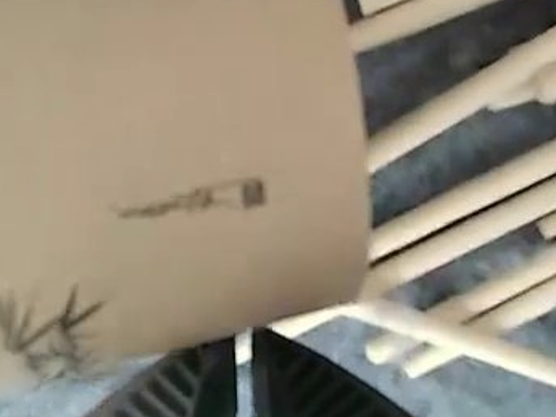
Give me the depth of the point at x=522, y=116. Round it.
14 cm.
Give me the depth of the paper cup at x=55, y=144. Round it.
9 cm.
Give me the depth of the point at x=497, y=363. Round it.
16 cm.
